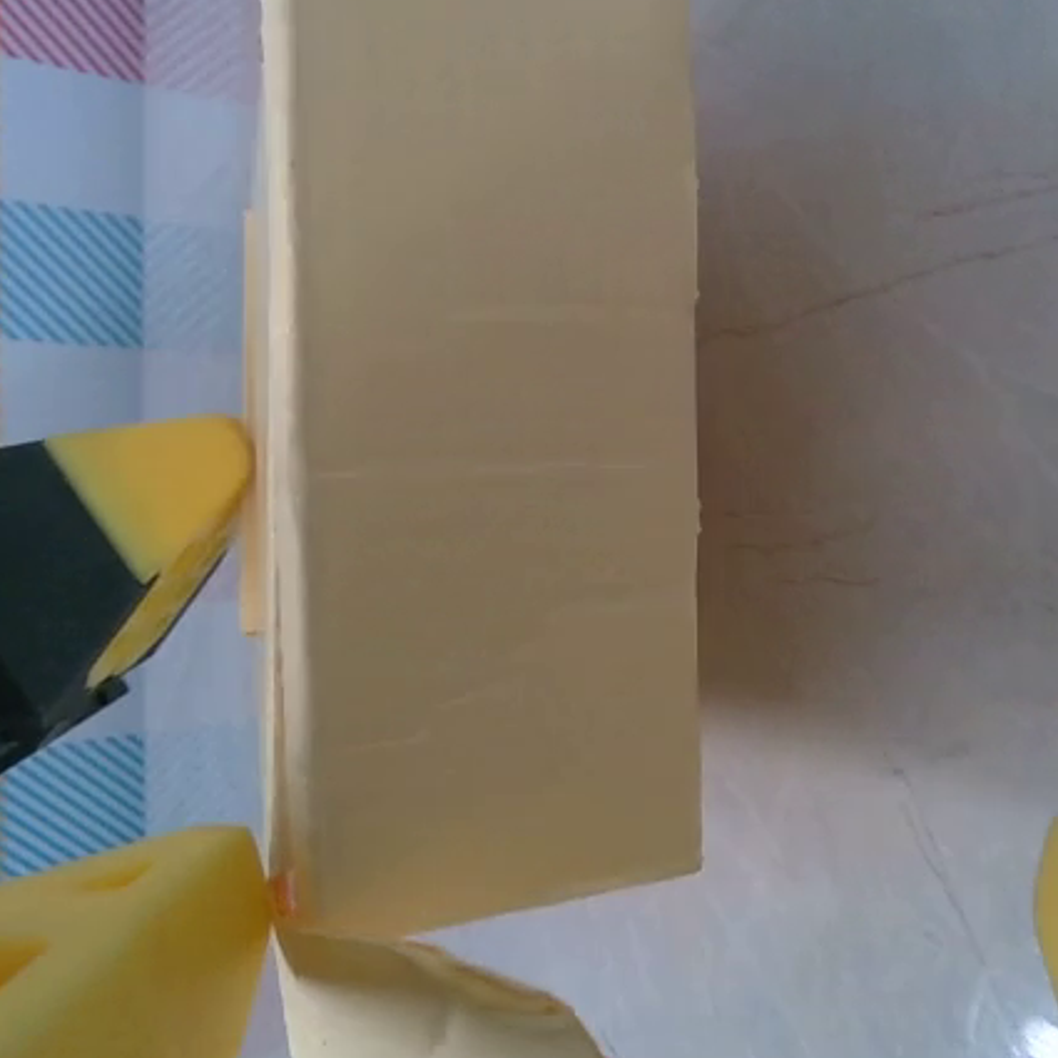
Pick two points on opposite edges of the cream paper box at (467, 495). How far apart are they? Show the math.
Actual span ≈ 3.8 cm
Endpoints: (264, 496), (692, 494)
Span in the image = √((692 − 264)² + (496 − 494)²) = 428 px
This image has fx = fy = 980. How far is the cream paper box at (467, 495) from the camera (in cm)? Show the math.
Distance from the camera = focal length × actual span ÷ span in the image = 980 × 3.8 ÷ 428 = 8.7 cm
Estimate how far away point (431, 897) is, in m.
0.086
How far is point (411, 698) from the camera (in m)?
0.085
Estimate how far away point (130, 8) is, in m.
0.634
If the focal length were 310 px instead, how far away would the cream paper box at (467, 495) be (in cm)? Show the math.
Distance from the camera = focal length × actual span ÷ span in the image = 310 × 3.8 ÷ 428 = 2.8 cm
